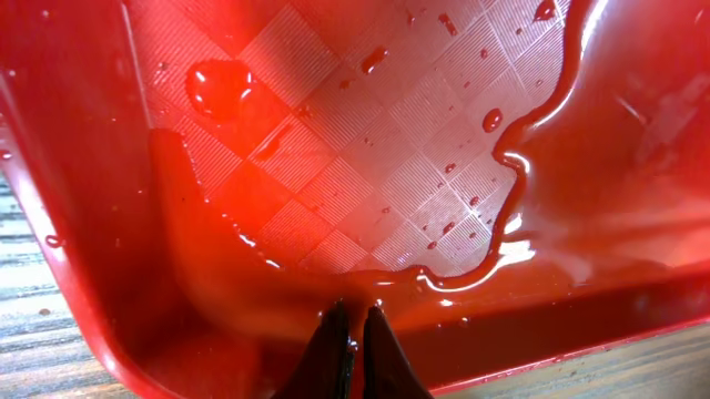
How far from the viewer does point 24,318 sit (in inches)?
2.81

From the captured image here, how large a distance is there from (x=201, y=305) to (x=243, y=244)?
2.0cm

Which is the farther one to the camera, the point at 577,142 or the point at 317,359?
the point at 577,142

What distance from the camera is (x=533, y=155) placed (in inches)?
3.95

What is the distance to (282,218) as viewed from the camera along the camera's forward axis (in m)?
0.090

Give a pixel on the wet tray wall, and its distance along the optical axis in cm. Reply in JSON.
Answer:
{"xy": [366, 166], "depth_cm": 8.9}

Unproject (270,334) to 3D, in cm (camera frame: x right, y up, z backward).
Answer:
(-2.4, -3.7, -10.0)

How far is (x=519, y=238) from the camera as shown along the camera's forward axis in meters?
0.114

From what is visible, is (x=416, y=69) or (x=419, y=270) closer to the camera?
(x=416, y=69)

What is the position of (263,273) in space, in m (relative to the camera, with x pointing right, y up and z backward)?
(-0.024, -0.019, -0.095)

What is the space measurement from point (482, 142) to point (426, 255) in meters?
0.036

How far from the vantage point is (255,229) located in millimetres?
90

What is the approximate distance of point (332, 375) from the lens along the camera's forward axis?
0.063 metres

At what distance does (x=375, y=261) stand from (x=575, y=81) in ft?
0.234

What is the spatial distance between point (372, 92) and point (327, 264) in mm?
46

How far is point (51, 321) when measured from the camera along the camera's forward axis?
2.89 inches

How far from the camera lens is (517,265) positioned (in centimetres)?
11.9

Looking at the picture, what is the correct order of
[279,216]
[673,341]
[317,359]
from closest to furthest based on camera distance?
[317,359] → [279,216] → [673,341]
